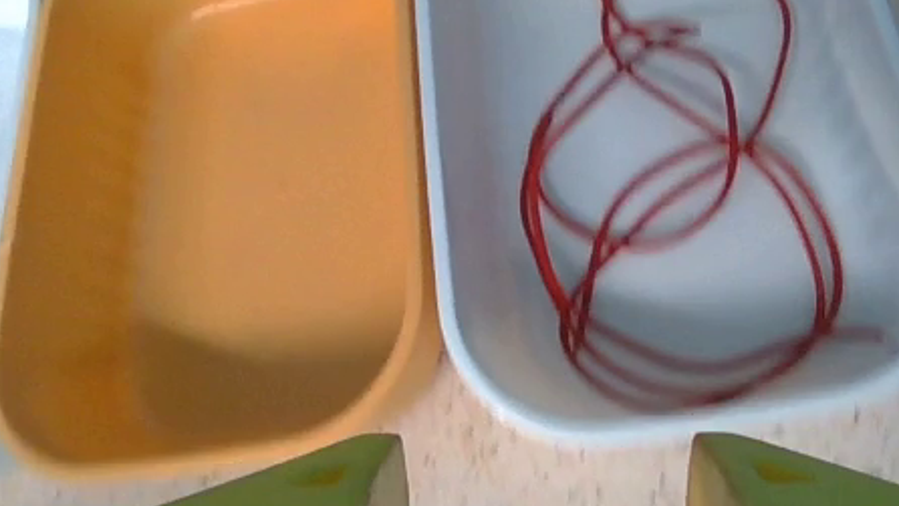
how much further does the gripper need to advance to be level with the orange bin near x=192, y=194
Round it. 10 inches
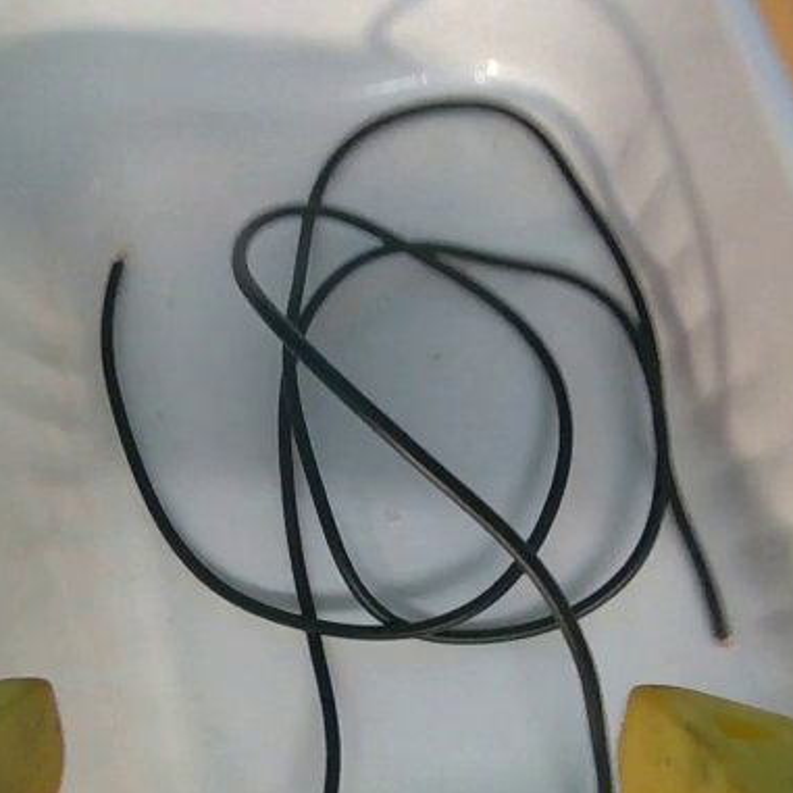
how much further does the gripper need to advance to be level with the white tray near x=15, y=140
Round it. 5 inches
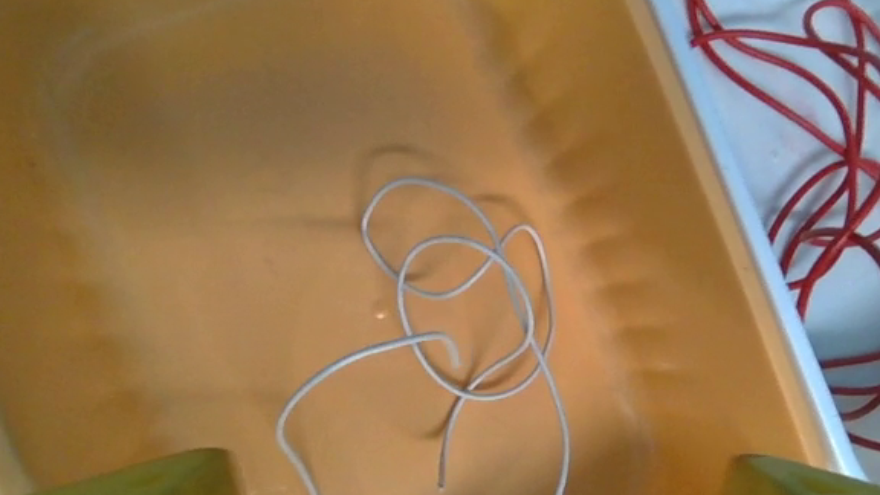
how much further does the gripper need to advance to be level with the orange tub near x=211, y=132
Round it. 4 inches
